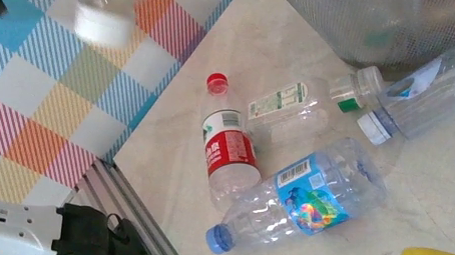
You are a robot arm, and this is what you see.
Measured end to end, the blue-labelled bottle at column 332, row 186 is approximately 0.20 metres.
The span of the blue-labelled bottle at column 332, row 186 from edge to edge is 0.06 metres.
